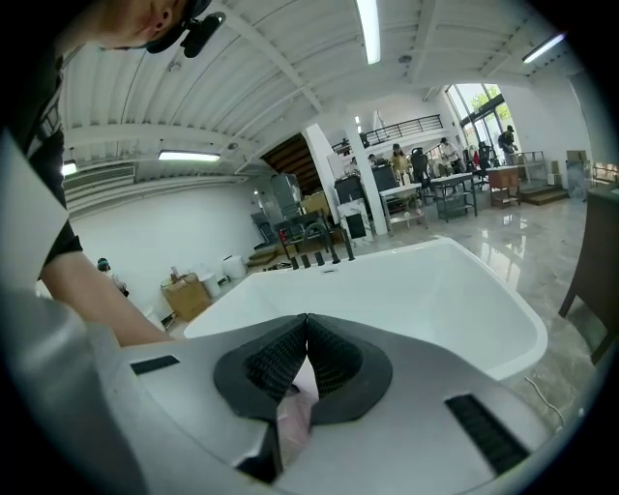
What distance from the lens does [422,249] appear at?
27.00 inches

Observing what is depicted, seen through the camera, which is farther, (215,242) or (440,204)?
(215,242)

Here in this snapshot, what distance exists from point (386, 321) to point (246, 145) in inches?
153.07

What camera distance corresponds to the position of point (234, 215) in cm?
406.3

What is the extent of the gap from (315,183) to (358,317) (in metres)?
4.34

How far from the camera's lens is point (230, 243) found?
12.525 ft

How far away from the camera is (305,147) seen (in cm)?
353.0

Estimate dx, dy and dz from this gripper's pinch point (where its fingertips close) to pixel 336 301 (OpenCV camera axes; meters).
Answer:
(0.178, 0.322, 0.813)

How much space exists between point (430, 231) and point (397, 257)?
2.02 m

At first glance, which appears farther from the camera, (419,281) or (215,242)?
(215,242)

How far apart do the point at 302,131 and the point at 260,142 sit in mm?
1037

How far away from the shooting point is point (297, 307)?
1.04 m

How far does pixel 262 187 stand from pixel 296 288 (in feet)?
16.29

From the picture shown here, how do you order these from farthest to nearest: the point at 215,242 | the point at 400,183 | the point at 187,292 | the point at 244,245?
the point at 244,245
the point at 215,242
the point at 400,183
the point at 187,292

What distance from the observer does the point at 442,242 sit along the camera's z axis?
0.64m

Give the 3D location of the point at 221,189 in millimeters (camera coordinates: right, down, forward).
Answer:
(-2598, -1637, 3779)

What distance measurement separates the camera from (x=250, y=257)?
13.865 ft

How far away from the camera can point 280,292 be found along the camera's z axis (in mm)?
1074

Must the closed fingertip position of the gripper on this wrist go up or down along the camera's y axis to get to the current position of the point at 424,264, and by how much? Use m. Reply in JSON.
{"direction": "down", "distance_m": 0.058}

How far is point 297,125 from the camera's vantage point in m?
2.57

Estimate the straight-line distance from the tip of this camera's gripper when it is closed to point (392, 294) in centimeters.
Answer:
87.5

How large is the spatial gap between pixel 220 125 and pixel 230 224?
103.18 inches

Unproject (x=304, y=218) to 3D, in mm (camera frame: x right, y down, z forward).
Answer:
(-119, -512, 2901)

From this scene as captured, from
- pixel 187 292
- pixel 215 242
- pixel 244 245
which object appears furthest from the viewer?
pixel 244 245

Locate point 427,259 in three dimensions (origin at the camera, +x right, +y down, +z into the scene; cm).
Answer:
(64.3, 8.4, 67.6)

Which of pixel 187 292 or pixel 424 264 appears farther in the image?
pixel 187 292

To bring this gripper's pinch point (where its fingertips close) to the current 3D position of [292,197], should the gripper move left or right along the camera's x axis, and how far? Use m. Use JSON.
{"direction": "left", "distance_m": 0.424}
